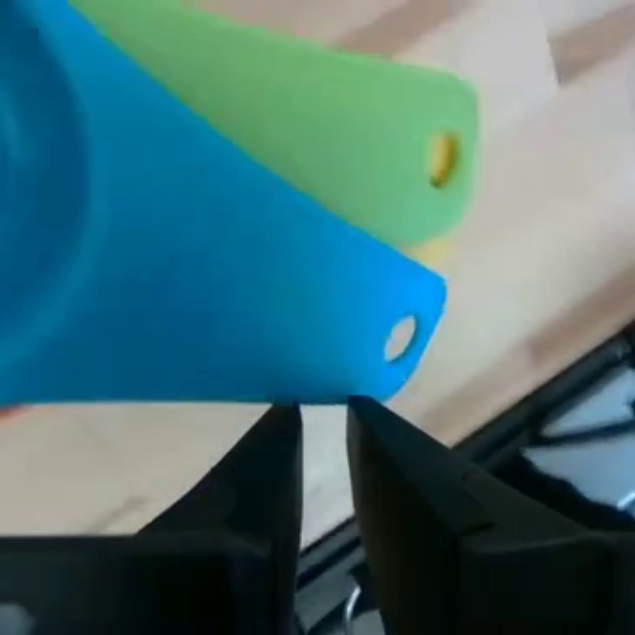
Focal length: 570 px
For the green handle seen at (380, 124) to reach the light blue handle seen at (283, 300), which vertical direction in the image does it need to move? Down
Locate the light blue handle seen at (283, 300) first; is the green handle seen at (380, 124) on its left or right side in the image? Right
